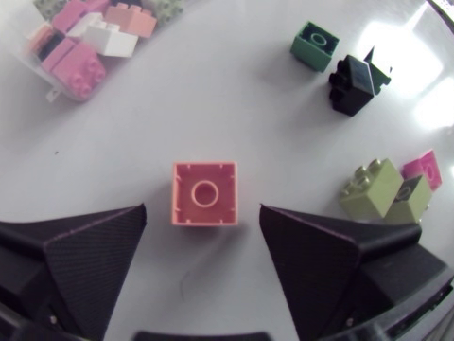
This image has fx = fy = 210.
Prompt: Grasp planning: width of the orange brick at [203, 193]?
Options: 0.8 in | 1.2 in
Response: 1.2 in

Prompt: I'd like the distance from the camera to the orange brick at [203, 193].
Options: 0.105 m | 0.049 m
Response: 0.105 m

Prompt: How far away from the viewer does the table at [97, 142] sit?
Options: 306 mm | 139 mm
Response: 139 mm

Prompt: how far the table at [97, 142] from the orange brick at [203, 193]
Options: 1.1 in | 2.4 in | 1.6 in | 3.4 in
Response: 3.4 in

